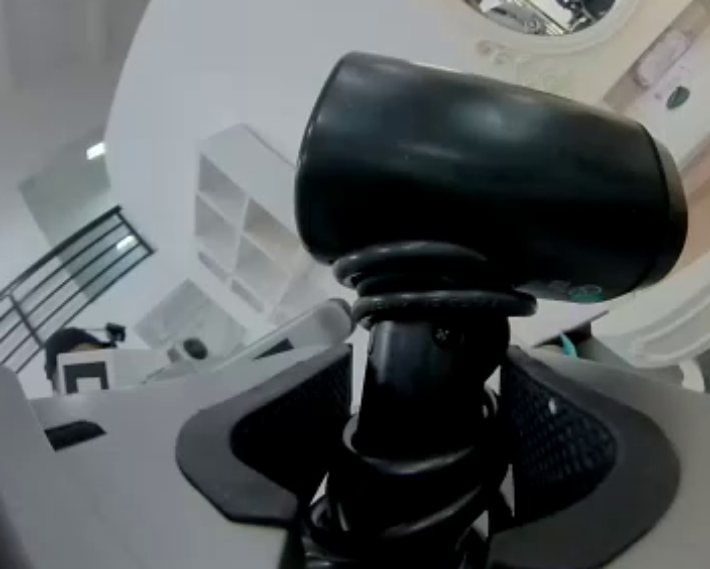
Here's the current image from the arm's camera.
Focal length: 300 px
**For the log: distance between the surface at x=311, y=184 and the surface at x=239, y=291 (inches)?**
Approximately 73.5 in.

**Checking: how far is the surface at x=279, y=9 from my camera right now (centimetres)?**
Looks like 81.1 cm.

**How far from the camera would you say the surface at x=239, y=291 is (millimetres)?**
Depth: 1826 mm.

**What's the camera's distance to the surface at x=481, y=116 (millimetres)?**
About 71 mm.

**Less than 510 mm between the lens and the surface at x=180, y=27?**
No.

